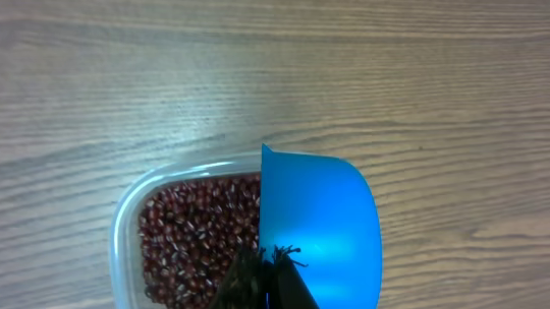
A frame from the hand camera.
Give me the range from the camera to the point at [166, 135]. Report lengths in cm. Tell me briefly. It's about 27.1 cm away.
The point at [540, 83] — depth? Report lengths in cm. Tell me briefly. About 38.2 cm from the camera.
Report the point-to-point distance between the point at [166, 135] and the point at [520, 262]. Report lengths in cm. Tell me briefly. The distance is about 39.0 cm.
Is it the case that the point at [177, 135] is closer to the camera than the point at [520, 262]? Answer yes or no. Yes.
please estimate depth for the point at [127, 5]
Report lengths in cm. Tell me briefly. The depth is 26.9 cm.
